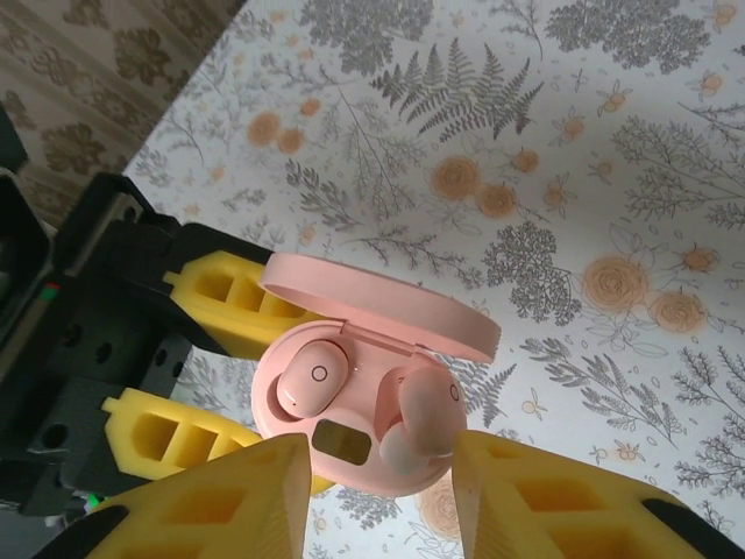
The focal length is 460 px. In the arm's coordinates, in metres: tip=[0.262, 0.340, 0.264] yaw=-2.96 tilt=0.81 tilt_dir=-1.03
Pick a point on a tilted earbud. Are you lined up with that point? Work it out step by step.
Tilted earbud: at (426, 408)
Where the gripper would land if lowered straight down: (410, 446)
Offset right in the picture ≈ 0.005 m
Offset up in the picture ≈ 0.009 m
Picture right, in the arm's axes = (cos(yaw), sin(yaw)) = (cos(-2.96), sin(-2.96)) = (-0.984, -0.181)
Picture up, in the arm's axes = (-sin(yaw), cos(yaw)) = (0.181, -0.984)
Move = offset right × picture right + offset up × picture up = 0.005 × (-0.984, -0.181) + 0.009 × (0.181, -0.984) = (-0.003, -0.010) m
Target = tip + move = (0.262, 0.340) + (-0.003, -0.010) = (0.259, 0.330) m
Length of the move = √((-0.003)² + (-0.010)²) = 0.010 m
Lined up (within 0.02 m)? 0.010 < 0.02, so yes
